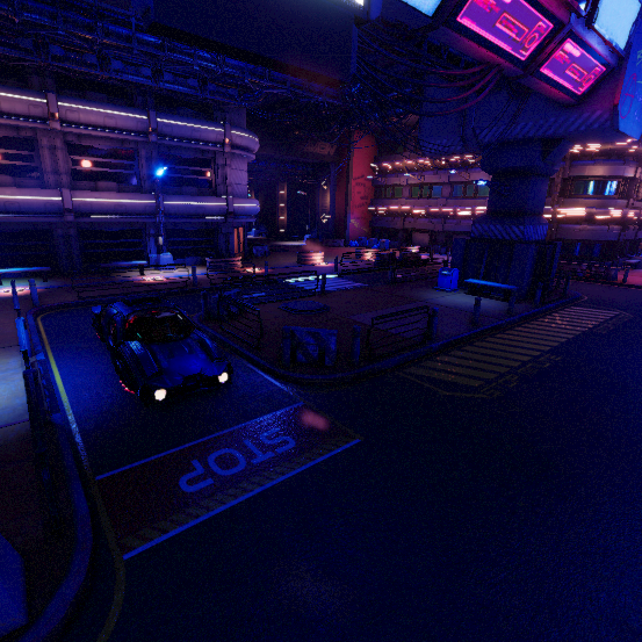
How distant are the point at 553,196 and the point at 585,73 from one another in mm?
18546

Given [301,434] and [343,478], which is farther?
[301,434]

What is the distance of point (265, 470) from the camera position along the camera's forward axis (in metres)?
6.16

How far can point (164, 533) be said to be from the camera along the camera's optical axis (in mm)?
4896

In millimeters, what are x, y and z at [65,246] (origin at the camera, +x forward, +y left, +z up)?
(21311, 14869, 4307)

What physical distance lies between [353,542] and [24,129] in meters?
24.8

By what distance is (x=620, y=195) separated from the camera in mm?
29266

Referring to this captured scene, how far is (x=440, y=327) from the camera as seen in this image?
13.6m

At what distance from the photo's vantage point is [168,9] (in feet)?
11.2

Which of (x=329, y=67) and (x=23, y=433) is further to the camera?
(x=23, y=433)

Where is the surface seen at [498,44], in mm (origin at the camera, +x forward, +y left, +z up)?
(10594, -4996, 7779)

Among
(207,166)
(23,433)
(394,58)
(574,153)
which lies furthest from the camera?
(574,153)

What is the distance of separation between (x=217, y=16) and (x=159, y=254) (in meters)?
22.0

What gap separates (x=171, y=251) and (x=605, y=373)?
2449 centimetres

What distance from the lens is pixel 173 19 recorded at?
344 centimetres

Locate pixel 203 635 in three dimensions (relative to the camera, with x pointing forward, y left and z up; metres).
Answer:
(3.75, 1.19, -3.20)

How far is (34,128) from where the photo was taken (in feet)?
62.8

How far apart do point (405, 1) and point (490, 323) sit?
1051 centimetres

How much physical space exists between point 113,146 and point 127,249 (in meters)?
6.00

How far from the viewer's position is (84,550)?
172 inches

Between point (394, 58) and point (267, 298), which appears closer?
point (394, 58)

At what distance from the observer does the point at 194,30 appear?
3.57 meters

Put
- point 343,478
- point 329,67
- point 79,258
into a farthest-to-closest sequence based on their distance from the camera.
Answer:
1. point 79,258
2. point 343,478
3. point 329,67
